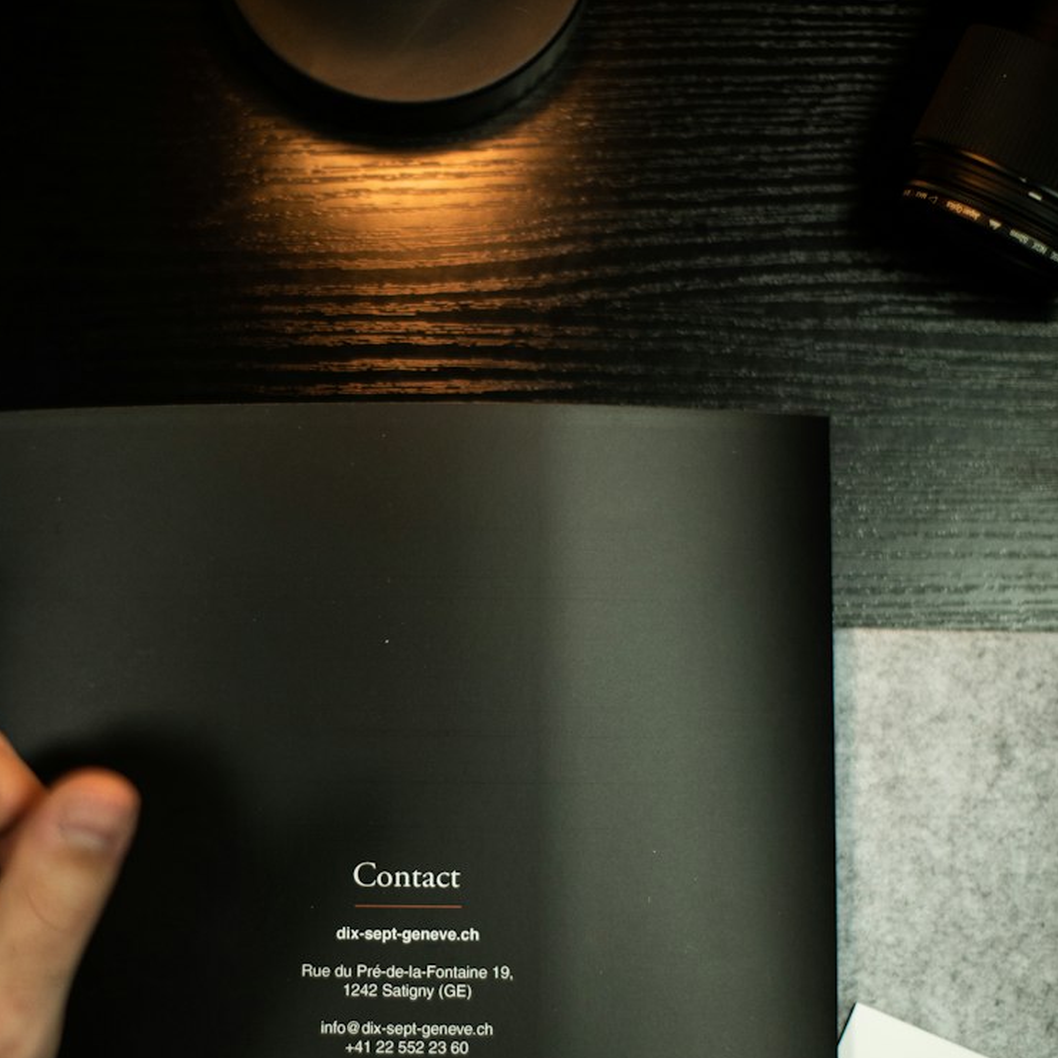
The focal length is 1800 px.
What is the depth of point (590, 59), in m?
0.482
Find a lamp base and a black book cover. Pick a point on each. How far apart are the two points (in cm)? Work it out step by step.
Lamp base: at (411, 20), depth: about 46.5 cm
Black book cover: at (399, 993), depth: about 46.0 cm
Offset across the image: about 25.1 cm
Depth offset = 46.5 - 46.0 = 0.5 cm
Distance = sqrt(offset across the image^2 + depth offset^2) = sqrt(25.1^2 + 0.5^2) = 25.1 cm
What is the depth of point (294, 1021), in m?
0.460
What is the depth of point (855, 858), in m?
0.480
